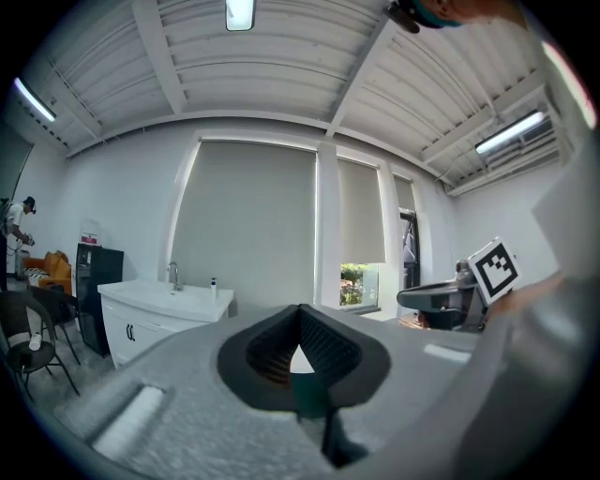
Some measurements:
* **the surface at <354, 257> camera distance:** 1.65 metres
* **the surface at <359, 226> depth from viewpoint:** 1.73 metres
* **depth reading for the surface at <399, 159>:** 1.92 metres
